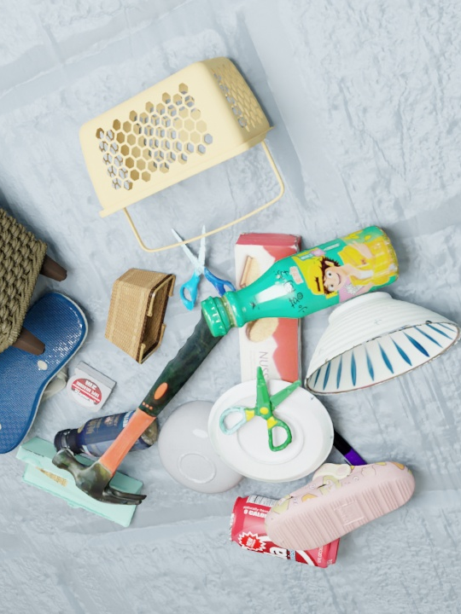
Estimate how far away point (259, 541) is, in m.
1.03
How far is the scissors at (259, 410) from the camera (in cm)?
95.2
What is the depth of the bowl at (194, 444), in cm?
106.6
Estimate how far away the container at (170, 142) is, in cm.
84.6
